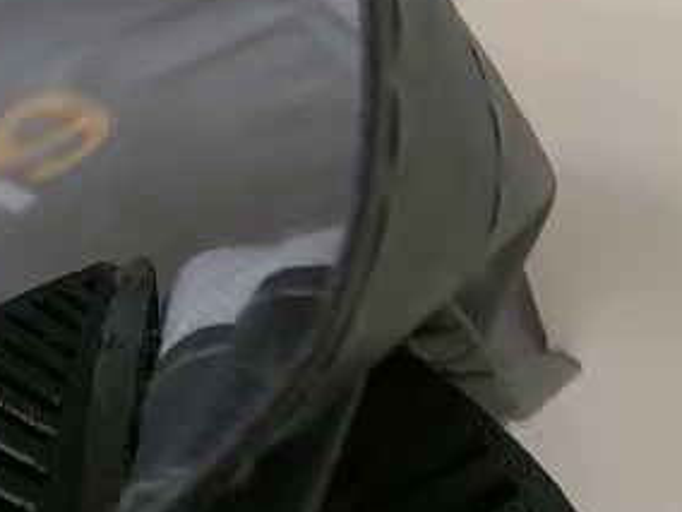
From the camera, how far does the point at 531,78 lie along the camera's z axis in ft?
1.715

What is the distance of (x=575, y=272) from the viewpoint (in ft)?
1.550

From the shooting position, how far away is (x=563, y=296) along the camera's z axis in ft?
1.535

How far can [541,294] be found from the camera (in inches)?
18.51

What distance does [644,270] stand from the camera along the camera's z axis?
1.533 ft

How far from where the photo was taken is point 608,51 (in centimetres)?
52.1

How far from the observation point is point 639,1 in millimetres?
532

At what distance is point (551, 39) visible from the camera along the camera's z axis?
0.531 meters

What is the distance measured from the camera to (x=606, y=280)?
468 mm
